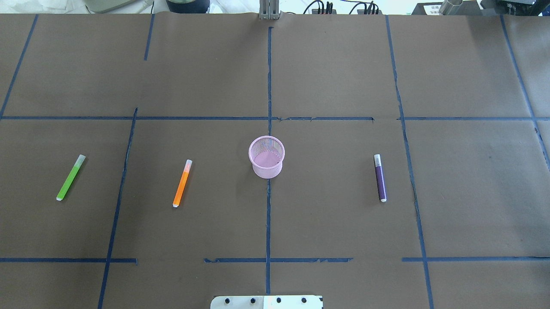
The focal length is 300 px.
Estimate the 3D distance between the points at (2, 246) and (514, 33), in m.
1.661
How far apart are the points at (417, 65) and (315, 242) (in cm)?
65.9
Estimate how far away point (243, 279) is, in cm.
73.9
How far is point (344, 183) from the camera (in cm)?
82.7
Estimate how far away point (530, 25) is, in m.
1.030
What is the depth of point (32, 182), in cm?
82.5
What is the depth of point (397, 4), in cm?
120.1
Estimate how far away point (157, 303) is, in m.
0.717
